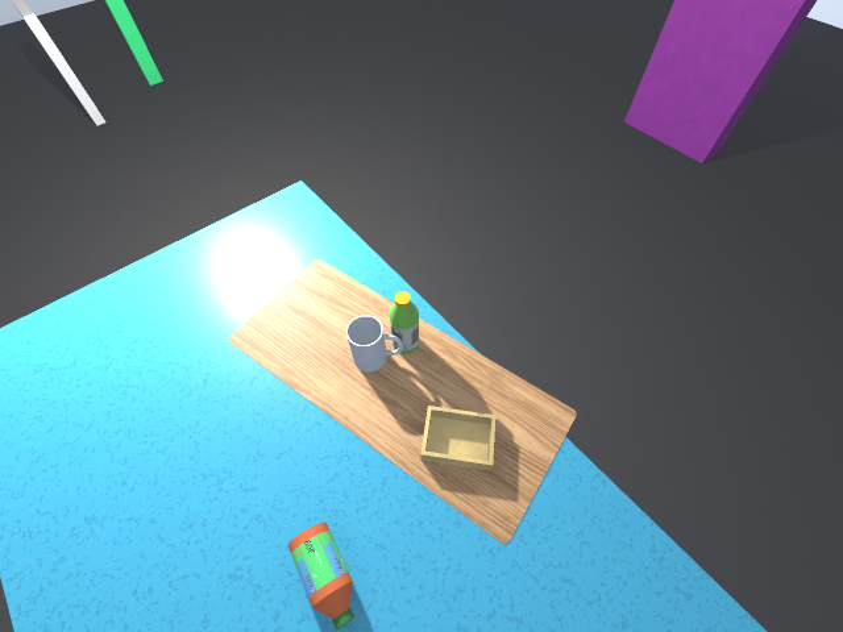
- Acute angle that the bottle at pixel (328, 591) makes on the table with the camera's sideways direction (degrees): 58
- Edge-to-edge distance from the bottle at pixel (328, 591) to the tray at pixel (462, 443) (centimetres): 18.7
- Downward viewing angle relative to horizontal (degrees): 56
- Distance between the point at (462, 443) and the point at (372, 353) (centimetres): 23.8
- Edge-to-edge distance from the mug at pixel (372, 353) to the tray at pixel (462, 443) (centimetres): 12.4
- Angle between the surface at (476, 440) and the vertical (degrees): 90
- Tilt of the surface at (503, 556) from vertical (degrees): 90
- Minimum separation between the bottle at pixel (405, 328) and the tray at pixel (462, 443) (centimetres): 13.5
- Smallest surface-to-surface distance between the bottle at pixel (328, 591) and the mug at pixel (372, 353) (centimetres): 28.9
